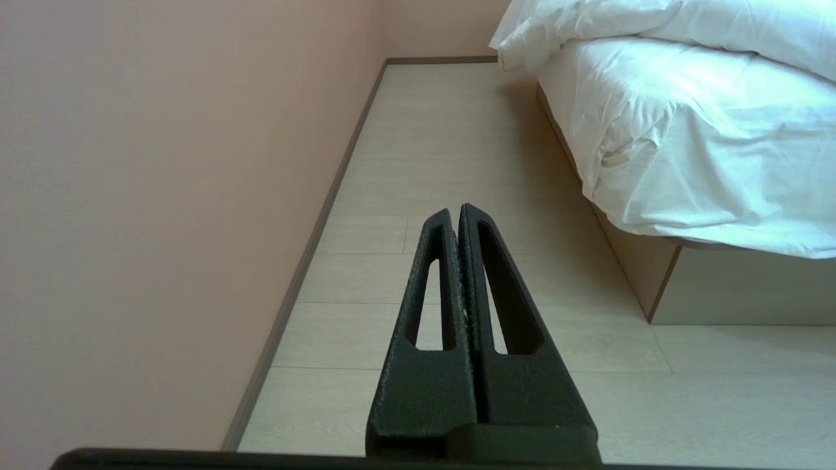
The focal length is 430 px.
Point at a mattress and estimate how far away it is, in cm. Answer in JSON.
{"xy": [697, 125], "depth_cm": 67.4}
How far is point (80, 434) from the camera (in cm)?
45.7
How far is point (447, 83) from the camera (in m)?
2.457
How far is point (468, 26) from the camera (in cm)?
270.7
